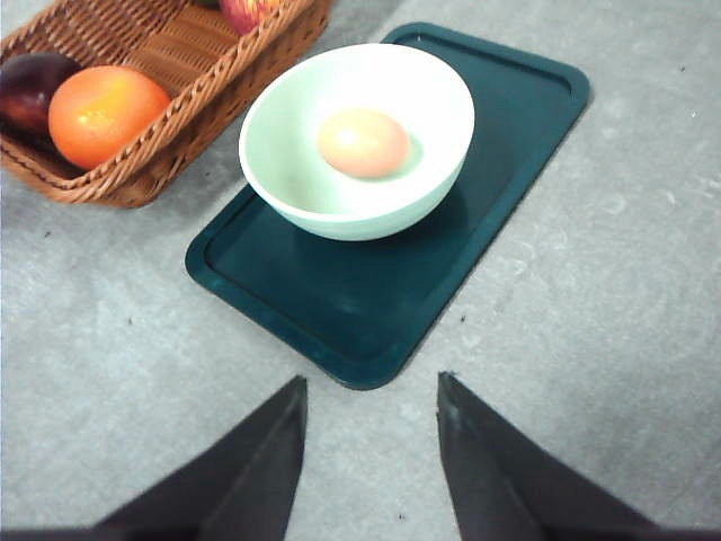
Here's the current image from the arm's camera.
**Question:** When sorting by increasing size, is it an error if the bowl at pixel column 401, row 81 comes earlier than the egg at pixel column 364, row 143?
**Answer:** Yes

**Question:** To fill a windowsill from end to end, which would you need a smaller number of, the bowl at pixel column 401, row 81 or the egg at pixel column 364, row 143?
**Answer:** The bowl

